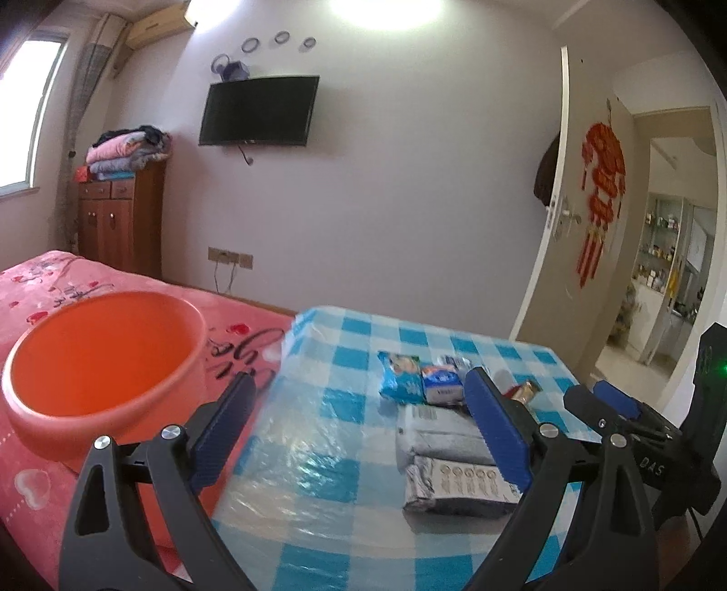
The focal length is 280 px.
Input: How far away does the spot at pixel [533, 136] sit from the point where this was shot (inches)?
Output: Roughly 46.3 inches
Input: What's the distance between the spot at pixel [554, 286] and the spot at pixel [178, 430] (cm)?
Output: Roughly 146.2 centimeters
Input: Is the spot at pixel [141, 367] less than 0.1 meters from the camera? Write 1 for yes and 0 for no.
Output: 0
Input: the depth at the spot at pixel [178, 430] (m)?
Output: Roughly 0.065 meters
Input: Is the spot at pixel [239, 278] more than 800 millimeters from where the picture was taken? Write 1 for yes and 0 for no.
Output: 1
